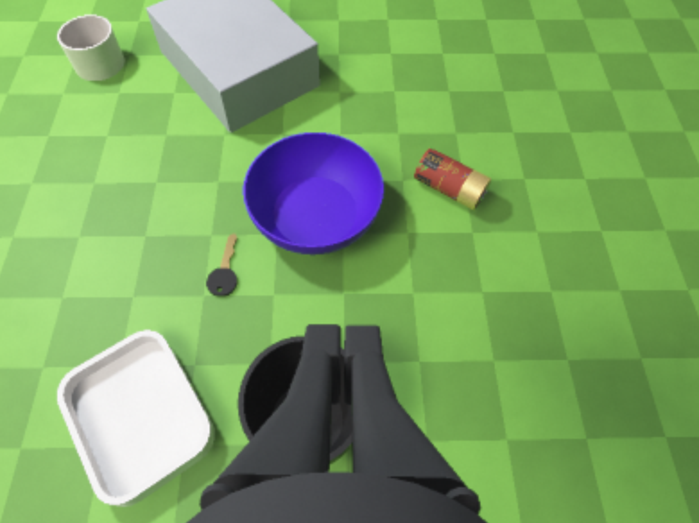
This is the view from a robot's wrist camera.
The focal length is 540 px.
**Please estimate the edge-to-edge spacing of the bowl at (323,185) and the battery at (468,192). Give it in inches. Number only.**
1.2

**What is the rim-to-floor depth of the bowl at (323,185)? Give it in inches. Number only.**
1.2

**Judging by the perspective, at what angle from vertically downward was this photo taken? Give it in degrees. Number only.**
27

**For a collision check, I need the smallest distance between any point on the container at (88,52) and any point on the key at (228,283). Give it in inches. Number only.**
7.8

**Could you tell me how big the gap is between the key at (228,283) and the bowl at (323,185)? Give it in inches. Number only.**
0.8

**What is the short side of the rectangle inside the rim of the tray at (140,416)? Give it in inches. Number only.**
2.3

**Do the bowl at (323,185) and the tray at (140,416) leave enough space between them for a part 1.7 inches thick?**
Yes.

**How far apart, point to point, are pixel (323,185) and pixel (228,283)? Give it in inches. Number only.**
4.0

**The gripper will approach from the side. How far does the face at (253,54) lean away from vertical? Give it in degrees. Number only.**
90

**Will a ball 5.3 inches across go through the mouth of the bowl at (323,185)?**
No.

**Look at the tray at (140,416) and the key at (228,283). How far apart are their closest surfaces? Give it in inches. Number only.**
1.6

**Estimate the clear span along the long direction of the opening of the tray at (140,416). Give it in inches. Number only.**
3.0

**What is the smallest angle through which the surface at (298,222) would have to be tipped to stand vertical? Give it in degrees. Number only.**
90

